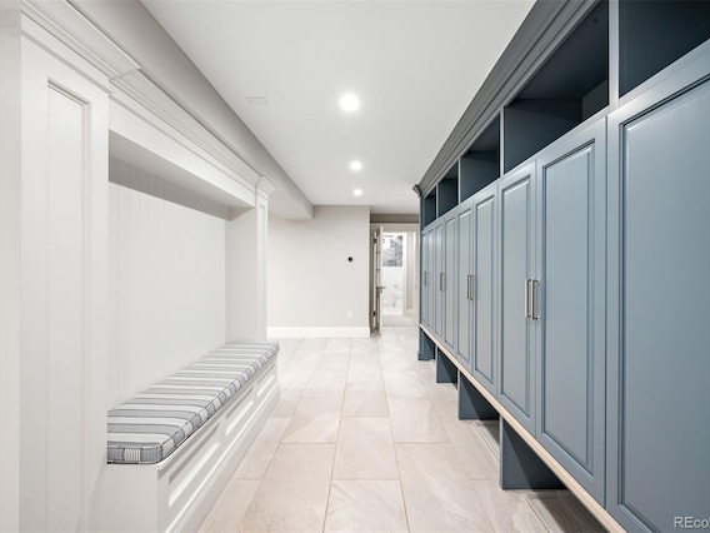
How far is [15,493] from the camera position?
1.06m

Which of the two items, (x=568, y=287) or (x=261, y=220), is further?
(x=261, y=220)

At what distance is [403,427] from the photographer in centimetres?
301

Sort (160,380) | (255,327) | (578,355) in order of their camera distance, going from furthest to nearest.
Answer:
(255,327), (160,380), (578,355)

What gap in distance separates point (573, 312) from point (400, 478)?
1525 mm

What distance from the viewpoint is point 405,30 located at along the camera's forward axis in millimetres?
1684

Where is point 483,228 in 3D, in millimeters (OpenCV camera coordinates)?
(823, -244, 2381)

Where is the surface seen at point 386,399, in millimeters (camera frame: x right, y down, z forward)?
(315, 1312, 3654)

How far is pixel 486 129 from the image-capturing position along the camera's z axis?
8.04 feet

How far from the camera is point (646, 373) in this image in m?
1.00

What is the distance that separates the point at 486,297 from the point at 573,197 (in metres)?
1.06

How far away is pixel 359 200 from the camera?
21.3 feet

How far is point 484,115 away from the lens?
2.34 m

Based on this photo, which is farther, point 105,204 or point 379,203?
point 379,203

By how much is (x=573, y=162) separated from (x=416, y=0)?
2.92 feet

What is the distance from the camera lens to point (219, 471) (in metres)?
2.12

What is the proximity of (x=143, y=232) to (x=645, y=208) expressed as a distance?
2.33 metres

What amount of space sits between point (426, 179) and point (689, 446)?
3.92 metres

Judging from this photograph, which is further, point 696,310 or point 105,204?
point 105,204

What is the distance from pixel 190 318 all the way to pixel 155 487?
4.66 feet

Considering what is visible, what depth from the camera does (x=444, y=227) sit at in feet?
11.7

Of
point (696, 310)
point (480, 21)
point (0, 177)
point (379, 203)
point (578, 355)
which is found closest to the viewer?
point (696, 310)

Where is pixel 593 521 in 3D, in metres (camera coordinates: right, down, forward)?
(1.19, 1.27, 1.86)
